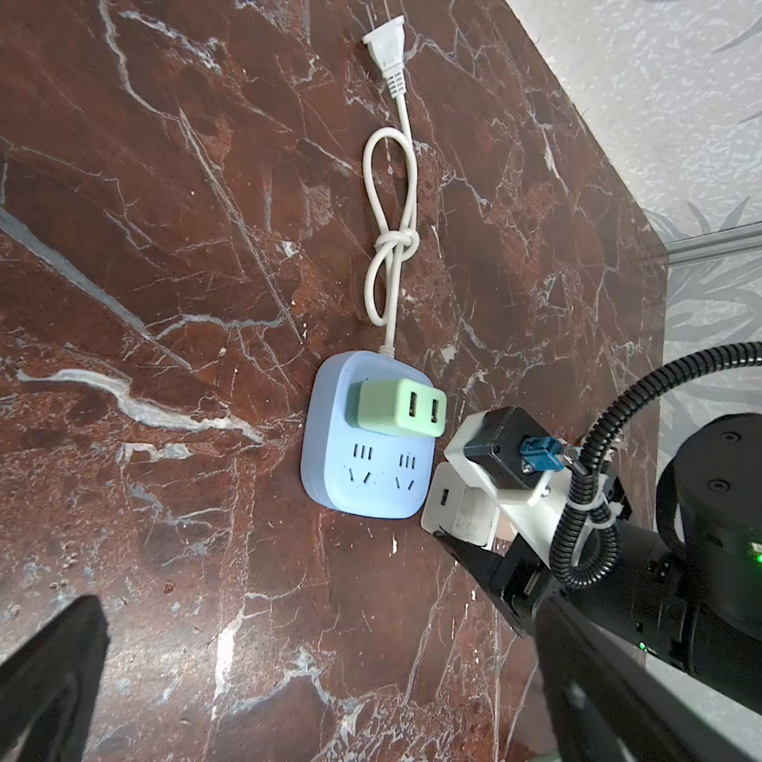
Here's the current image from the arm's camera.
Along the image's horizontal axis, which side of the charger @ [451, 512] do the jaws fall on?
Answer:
left
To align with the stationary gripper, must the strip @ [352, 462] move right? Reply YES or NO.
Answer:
NO
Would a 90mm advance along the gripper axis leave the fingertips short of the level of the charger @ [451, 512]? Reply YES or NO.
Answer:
YES
